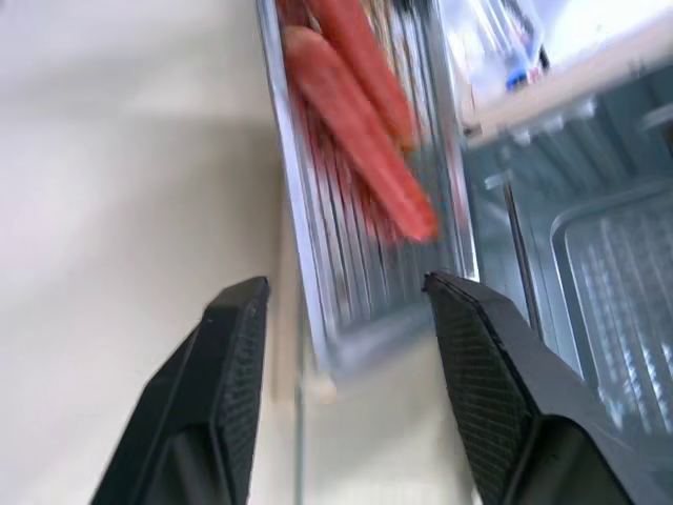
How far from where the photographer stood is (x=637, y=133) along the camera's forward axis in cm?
28.0

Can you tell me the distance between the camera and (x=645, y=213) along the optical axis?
31.7 cm

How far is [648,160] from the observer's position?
29.7cm

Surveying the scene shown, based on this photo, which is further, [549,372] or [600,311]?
[600,311]

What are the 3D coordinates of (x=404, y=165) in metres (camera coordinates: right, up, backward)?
(0.031, 0.036, -0.175)

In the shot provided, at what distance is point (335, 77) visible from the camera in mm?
145

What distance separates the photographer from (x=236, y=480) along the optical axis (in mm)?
66

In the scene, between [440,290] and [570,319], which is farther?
[570,319]

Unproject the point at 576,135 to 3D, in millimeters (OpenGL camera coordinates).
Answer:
(178, 85, -298)

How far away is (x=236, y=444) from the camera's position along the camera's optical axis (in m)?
0.07

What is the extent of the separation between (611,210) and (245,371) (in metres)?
0.36

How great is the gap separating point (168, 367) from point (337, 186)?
116mm

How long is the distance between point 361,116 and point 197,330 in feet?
0.37

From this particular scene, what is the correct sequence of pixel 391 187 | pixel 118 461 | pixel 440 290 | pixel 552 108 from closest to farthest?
pixel 118 461, pixel 440 290, pixel 391 187, pixel 552 108

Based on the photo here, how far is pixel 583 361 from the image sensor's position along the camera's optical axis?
13.01 inches

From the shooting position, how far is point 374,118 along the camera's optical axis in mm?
161

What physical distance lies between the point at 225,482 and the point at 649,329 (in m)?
0.35

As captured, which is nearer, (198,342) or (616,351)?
(198,342)

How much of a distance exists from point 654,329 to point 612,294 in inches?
1.44

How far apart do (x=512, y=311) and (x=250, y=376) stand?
0.157ft

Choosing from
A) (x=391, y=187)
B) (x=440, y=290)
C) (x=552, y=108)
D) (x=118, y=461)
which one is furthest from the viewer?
(x=552, y=108)

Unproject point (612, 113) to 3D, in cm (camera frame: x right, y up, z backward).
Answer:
(18.6, 9.2, -27.1)

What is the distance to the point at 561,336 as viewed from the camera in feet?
1.09
